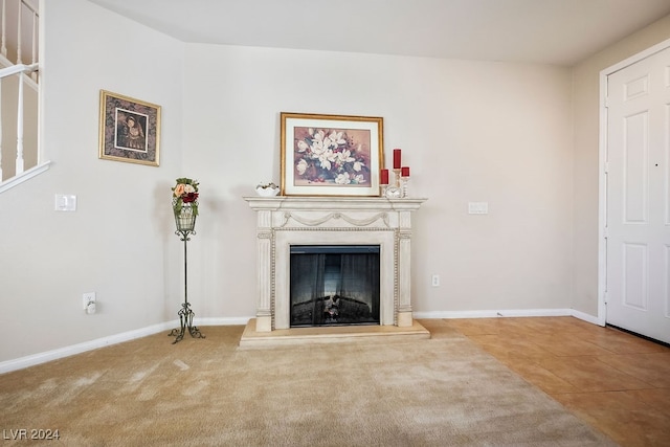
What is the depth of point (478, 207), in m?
3.38
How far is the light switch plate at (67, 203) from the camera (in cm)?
236.9
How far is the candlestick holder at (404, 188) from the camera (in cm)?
295.7
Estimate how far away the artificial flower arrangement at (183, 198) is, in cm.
265.8
